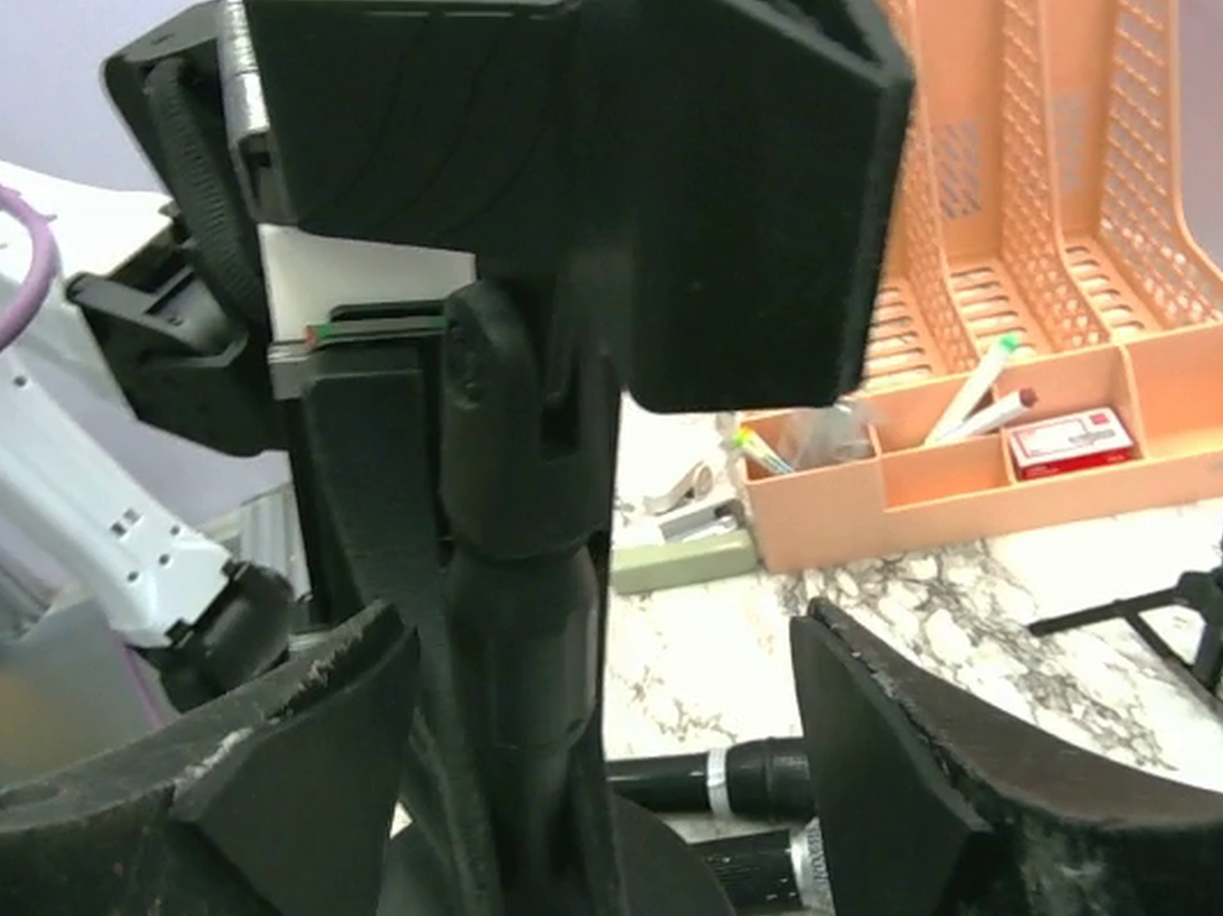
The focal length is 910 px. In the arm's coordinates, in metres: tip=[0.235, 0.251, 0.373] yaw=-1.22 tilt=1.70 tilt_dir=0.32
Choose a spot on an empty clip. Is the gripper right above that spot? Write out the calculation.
Empty clip: pixel (677, 148)
Where the gripper would land: (601, 619)
Error right in the picture ~ 0.029 m
Error up in the picture ~ -0.022 m, ignoring height (the point only appears above the landing spot because of the viewpoint)
Picture right, in the arm's axes = (cos(yaw), sin(yaw)) = (cos(-1.22), sin(-1.22)) = (0.344, -0.939)
Picture up, in the arm's axes = (-sin(yaw), cos(yaw)) = (0.939, 0.344)
Move = error right * picture right + error up * picture up = 0.029 * (0.344, -0.939) + (-0.022) * (0.939, 0.344) = (-0.011, -0.035) m
New position = tip + move = (0.235, 0.251) + (-0.011, -0.035) = (0.224, 0.216) m
Distance to move = sqrt((-0.011)**2 + (-0.035)**2) = 0.037 m
Lined up (within 0.02 m)? 0.037 >= 0.02, so no
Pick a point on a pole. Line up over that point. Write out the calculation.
Pole: pixel (518, 635)
Where the gripper would land: (601, 619)
Error right in the picture ~ -0.011 m
Error up in the picture ~ -0.009 m
Picture right, in the arm's axes = (cos(yaw), sin(yaw)) = (cos(-1.22), sin(-1.22)) = (0.344, -0.939)
Picture up, in the arm's axes = (-sin(yaw), cos(yaw)) = (0.939, 0.344)
Move = error right * picture right + error up * picture up = -0.011 * (0.344, -0.939) + (-0.009) * (0.939, 0.344) = (-0.012, 0.007) m
New position = tip + move = (0.235, 0.251) + (-0.012, 0.007) = (0.223, 0.258) m
Distance to move = sqrt((-0.012)**2 + 0.007**2) = 0.014 m
Lined up before the move (within 0.02 m)? 0.014 < 0.02, so yes
